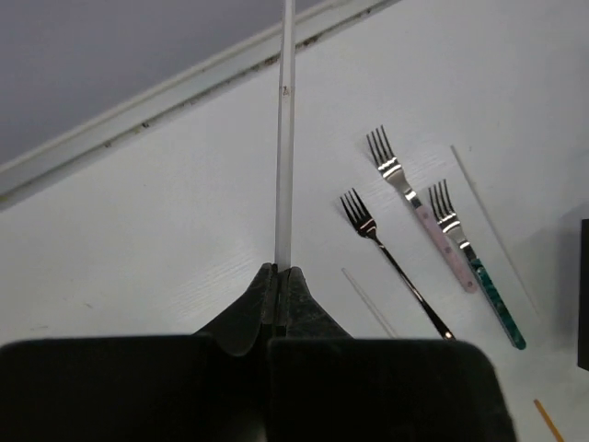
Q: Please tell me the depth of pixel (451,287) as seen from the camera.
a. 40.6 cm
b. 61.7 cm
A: a
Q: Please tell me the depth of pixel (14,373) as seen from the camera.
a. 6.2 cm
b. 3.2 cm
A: b
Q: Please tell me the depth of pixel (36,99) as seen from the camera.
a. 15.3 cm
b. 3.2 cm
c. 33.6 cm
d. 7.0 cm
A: c
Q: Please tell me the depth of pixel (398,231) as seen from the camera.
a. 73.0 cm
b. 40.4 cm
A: b
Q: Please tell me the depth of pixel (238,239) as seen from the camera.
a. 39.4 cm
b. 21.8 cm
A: a
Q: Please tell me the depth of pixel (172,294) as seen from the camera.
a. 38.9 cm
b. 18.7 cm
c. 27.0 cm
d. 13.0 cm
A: a
